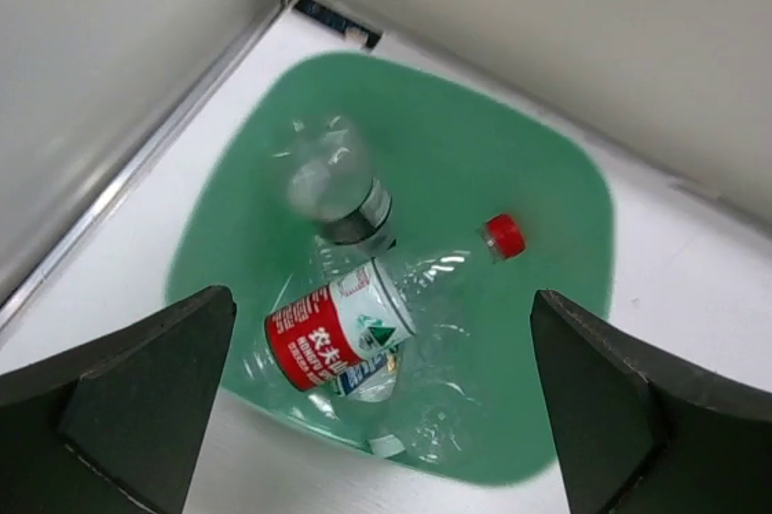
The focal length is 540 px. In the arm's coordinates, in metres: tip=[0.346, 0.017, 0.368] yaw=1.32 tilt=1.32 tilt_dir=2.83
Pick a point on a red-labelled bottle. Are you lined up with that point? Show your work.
Red-labelled bottle: at (336, 336)
Spot straight below the gripper: (300, 426)
Error right in the picture ≈ 0.013 m
Error up in the picture ≈ 0.047 m
Picture right, in the arm's axes = (cos(yaw), sin(yaw)) = (cos(1.32), sin(1.32)) = (0.248, 0.969)
Picture up, in the arm's axes = (-sin(yaw), cos(yaw)) = (-0.969, 0.248)
Move = error right · picture right + error up · picture up = 0.013 · (0.248, 0.969) + 0.047 · (-0.969, 0.248) = (-0.042, 0.024) m
New position = tip + move = (0.346, 0.017) + (-0.042, 0.024) = (0.304, 0.041) m
Length of the move = √((-0.042)² + 0.024²) = 0.048 m
Lined up (within 0.02 m)? 0.048 ≥ 0.02, so no
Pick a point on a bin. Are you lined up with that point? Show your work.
Bin: at (534, 166)
Spot straight below the gripper: (300, 426)
Error right in the picture ≈ 0.120 m
Error up in the picture ≈ 0.135 m
Picture right, in the arm's axes = (cos(yaw), sin(yaw)) = (cos(1.32), sin(1.32)) = (0.248, 0.969)
Picture up, in the arm's axes = (-sin(yaw), cos(yaw)) = (-0.969, 0.248)
Move = error right · picture right + error up · picture up = 0.120 · (0.248, 0.969) + 0.135 · (-0.969, 0.248) = (-0.101, 0.150) m
New position = tip + move = (0.346, 0.017) + (-0.101, 0.150) = (0.245, 0.167) m
Length of the move = √((-0.101)² + 0.150²) = 0.181 m
Lined up (within 0.02 m)? 0.181 ≥ 0.02, so no
